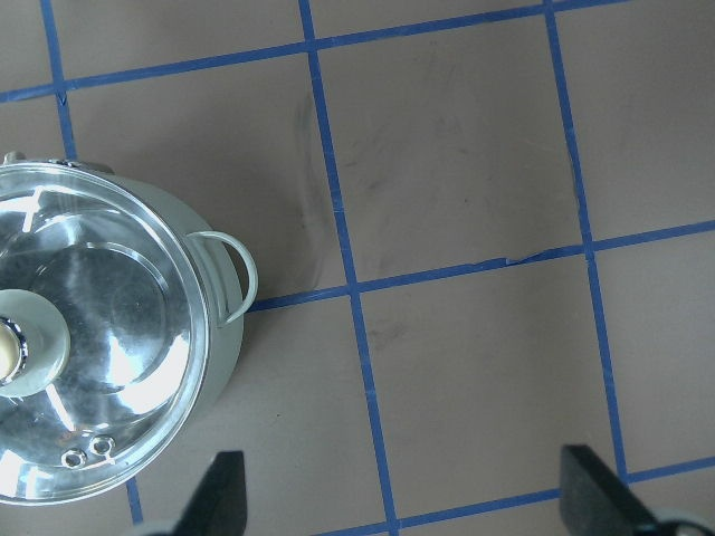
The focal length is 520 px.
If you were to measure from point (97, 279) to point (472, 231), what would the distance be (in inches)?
13.45

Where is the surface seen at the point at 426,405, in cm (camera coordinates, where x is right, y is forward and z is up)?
(6.1, 51.2, -14.0)

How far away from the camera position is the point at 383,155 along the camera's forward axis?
504mm

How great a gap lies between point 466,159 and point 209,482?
43.7cm

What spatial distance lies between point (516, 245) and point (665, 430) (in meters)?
0.24

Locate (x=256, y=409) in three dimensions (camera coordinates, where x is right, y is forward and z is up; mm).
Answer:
(-106, 505, -142)

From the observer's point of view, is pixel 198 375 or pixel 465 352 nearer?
pixel 198 375

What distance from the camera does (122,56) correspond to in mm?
490

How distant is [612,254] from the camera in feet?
1.70

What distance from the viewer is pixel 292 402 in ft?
1.66

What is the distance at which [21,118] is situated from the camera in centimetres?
48.7

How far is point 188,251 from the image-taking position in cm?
36.9

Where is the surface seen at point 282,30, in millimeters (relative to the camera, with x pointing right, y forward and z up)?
(-79, 496, 225)

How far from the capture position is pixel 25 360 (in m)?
0.31

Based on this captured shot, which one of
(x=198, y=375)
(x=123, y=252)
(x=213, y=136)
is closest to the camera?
(x=198, y=375)

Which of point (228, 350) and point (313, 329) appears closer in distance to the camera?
point (228, 350)

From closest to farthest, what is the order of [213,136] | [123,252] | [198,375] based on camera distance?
[198,375], [123,252], [213,136]

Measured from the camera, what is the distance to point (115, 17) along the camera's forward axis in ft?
1.60

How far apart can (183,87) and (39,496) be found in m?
0.36

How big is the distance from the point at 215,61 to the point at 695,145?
483mm

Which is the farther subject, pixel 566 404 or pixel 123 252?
pixel 566 404

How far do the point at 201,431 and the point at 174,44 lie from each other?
14.75 inches

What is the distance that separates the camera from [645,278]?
51.9 centimetres
